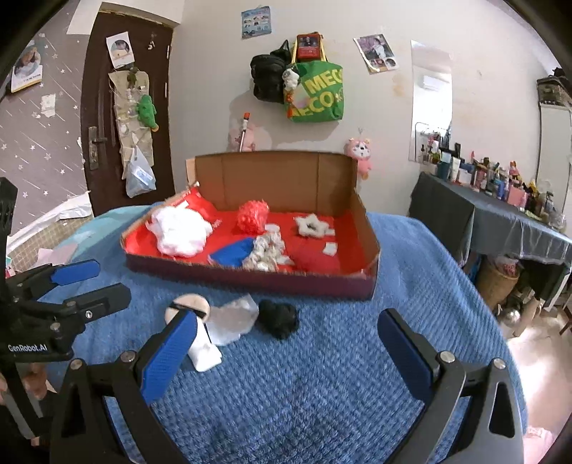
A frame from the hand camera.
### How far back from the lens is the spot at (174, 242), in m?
0.288

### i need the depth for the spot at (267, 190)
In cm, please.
45.7

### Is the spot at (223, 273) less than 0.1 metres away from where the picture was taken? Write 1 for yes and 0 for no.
0

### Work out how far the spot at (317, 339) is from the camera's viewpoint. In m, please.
0.201

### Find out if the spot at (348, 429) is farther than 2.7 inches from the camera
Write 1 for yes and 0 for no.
1

